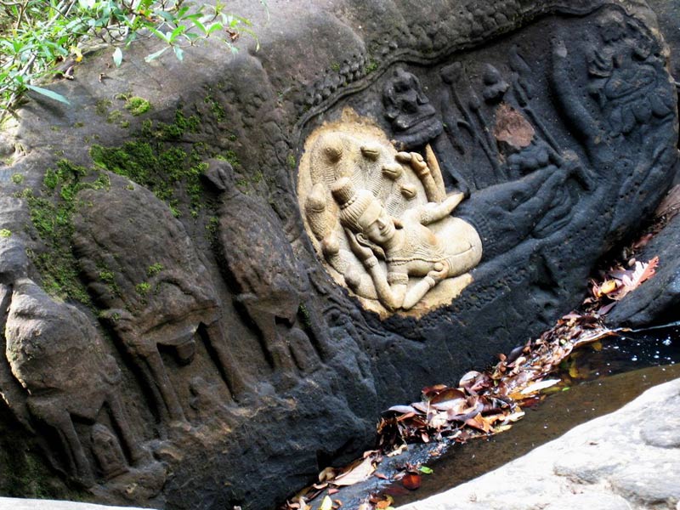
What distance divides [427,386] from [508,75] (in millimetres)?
2088

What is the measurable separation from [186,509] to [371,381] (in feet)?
3.56

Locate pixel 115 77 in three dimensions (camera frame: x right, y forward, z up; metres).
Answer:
(-0.93, 3.95, 0.74)

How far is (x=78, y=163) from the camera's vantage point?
366cm

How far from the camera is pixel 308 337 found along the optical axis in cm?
417

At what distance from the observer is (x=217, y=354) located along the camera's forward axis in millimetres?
3847

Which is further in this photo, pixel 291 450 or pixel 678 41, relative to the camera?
pixel 678 41

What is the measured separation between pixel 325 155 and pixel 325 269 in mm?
572

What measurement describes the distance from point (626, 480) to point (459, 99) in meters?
3.17

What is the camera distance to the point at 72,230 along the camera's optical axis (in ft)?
11.6

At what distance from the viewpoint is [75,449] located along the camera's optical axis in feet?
10.9

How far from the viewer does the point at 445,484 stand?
3851mm

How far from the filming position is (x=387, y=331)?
4.52m

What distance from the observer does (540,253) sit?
533cm

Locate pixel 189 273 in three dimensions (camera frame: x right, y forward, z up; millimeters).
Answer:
(-598, 3778, -72)

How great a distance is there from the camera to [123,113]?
3.85 metres

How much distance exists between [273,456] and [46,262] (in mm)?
1222

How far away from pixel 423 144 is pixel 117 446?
2449 mm

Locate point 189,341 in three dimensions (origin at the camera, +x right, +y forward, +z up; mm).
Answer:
(-589, 3722, -337)

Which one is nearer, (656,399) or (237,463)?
(656,399)

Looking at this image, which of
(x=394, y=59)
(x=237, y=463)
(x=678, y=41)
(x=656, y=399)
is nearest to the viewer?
(x=656, y=399)

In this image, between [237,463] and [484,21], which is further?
[484,21]

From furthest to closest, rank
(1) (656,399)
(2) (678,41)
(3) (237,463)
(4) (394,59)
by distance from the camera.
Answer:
(2) (678,41) > (4) (394,59) > (3) (237,463) > (1) (656,399)
